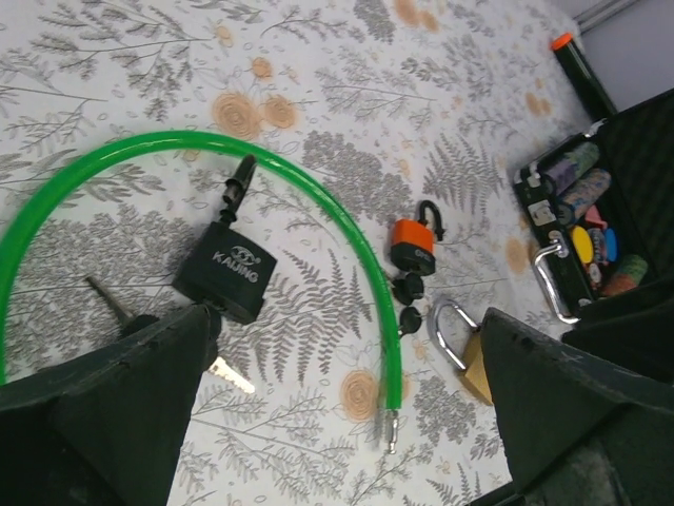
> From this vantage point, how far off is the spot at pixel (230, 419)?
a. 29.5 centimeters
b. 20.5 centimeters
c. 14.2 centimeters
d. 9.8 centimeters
a. 29.5 centimeters
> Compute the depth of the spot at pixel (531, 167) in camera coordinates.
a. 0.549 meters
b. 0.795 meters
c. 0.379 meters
a. 0.549 meters
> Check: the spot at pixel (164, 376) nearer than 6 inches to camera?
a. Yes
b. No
a. Yes
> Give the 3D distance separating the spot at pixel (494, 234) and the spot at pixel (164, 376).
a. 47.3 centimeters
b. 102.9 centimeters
a. 47.3 centimeters
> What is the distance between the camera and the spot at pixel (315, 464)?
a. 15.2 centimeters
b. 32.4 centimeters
b. 32.4 centimeters
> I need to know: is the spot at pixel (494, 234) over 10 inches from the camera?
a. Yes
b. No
a. Yes
